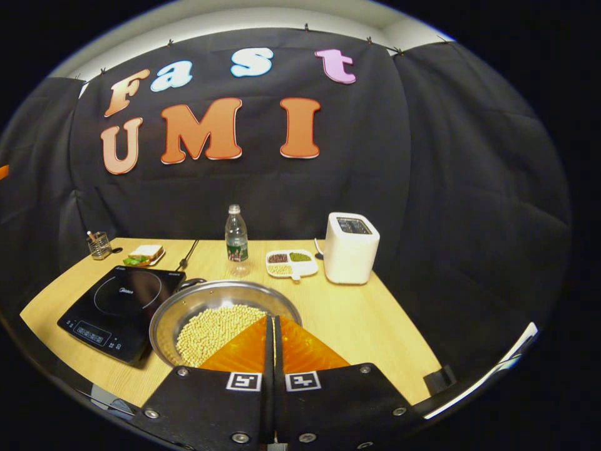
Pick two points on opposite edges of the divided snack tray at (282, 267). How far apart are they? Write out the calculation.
True size: about 15.6 cm
Opposite edges: (265, 264), (317, 264)
Apparent size = 317 - 265 = 52 px
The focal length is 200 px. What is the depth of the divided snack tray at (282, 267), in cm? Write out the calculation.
Distance from the camera = focal length * true size / apparent size = 200 * 15.6 / 52 = 60.0 cm
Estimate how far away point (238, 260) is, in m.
0.545
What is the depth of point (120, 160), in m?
0.697
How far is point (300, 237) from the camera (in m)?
0.893
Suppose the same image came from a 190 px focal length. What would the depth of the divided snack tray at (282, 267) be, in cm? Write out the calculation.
Distance from the camera = focal length * true size / apparent size = 190 * 15.6 / 52 = 57.0 cm
